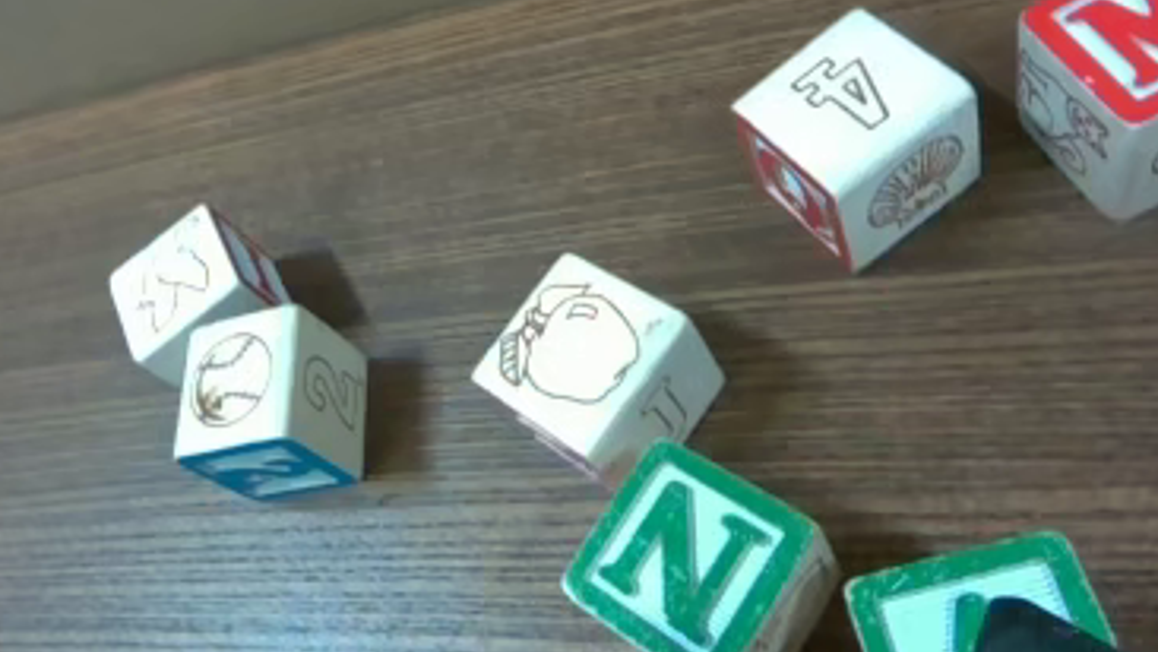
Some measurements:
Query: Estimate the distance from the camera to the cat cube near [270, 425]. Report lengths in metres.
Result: 0.202
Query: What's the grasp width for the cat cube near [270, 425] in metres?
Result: 0.039
